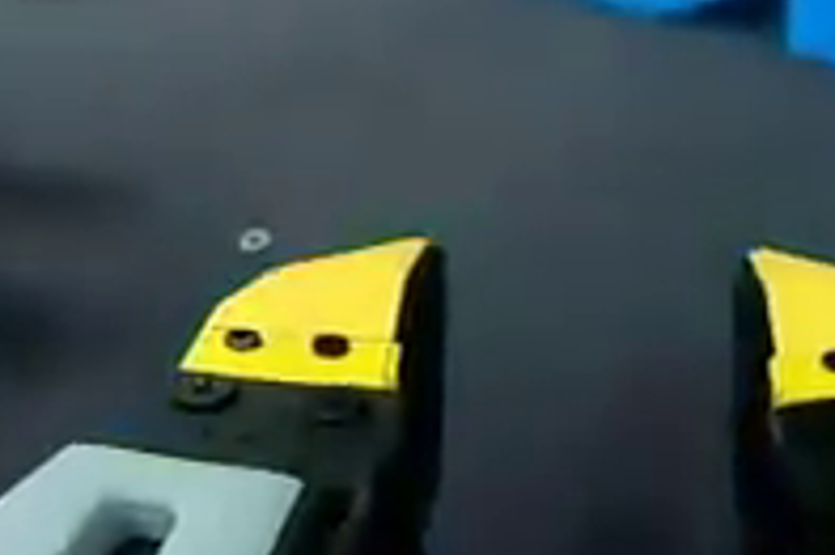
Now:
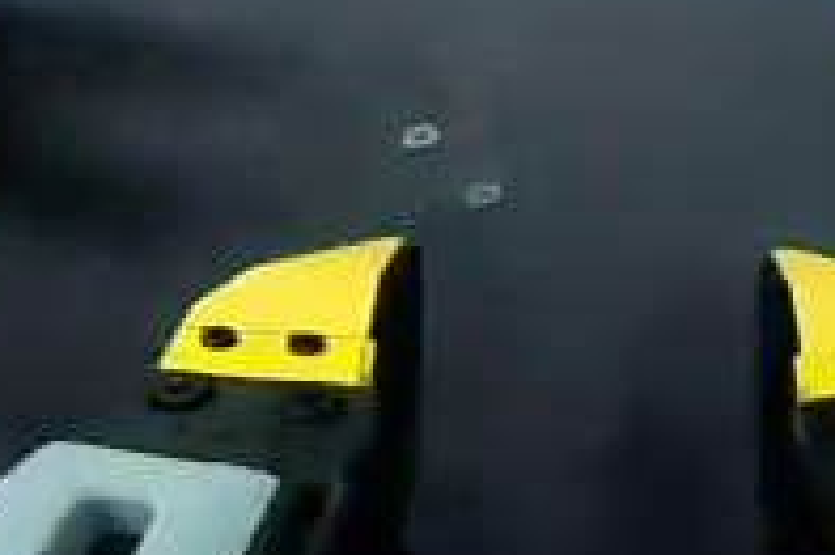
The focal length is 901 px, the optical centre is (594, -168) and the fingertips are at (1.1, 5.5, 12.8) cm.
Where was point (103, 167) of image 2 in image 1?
out of view
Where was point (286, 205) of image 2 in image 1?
[150, 327]
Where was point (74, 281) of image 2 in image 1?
out of view
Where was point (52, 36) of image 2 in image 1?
out of view
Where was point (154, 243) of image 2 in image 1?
[34, 368]
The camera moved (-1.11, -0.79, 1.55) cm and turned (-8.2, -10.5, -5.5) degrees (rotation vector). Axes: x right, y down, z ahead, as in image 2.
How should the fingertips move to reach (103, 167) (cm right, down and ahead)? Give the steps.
Match in image 1: out of view, so can't triangulate
Estimated depth: about 21.8 cm
Right of the camera: about -14.1 cm
Down from the camera: about 9.6 cm
From the fingertips = (right, down, depth) - fingertips = (-14.1, 9.6, 21.8) - (1.1, 5.5, 12.8) = (-15.2, 4.1, 9.0) cm
Between the fingers? no
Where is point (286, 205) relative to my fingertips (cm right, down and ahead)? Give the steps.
Match in image 1: (150, 327)
Lens distortion: too large to triangulate
Estimated depth: about 21.7 cm
Right of the camera: about -8.3 cm
Down from the camera: about 10.0 cm
From the fingertips = (right, down, depth) - fingertips = (-8.3, 10.0, 21.7) - (1.1, 5.5, 12.8) = (-9.4, 4.5, 8.9) cm
Between the fingers? no
